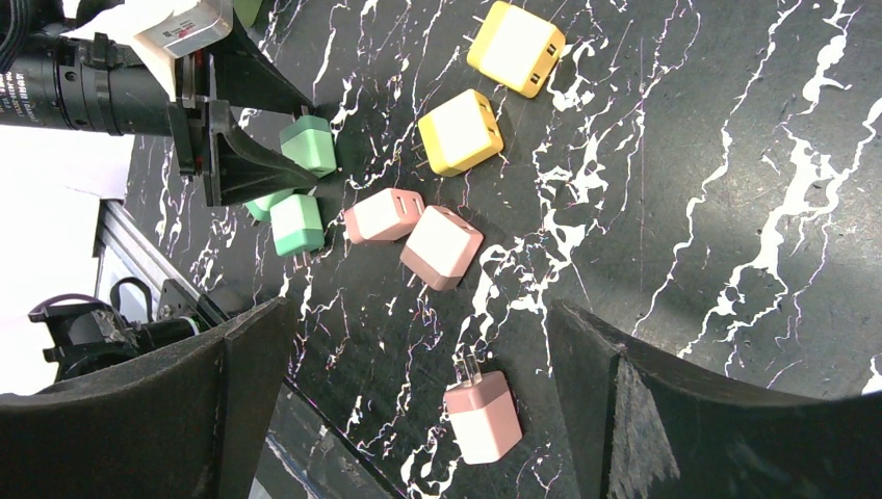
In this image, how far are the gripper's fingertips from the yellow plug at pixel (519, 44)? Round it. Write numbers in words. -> nineteen centimetres
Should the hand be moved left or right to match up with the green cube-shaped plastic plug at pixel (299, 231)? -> left
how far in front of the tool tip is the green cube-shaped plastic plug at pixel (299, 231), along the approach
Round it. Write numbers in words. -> eighteen centimetres
